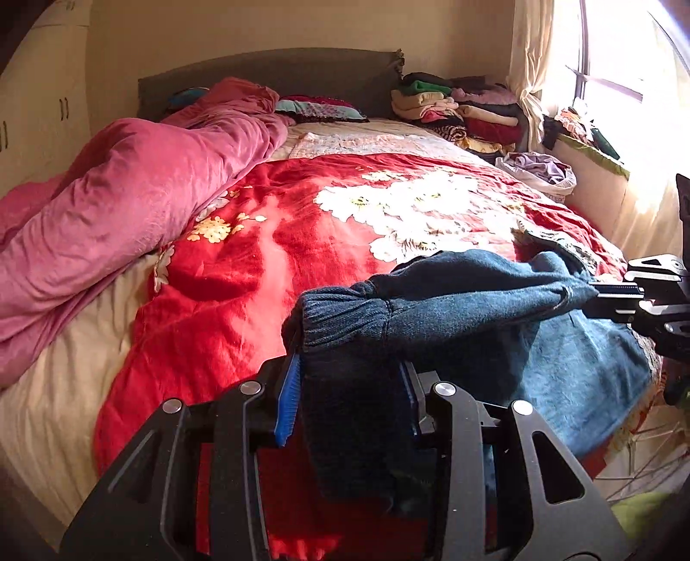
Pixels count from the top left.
Operator: which is nearer, the spot at (201, 109) or the spot at (147, 273)
Robot: the spot at (147, 273)
Operator: Do you have the red floral blanket in sight?
Robot: yes
Operator: Quick one: depth of the spot at (554, 165) in metres?
Robot: approximately 1.195 m
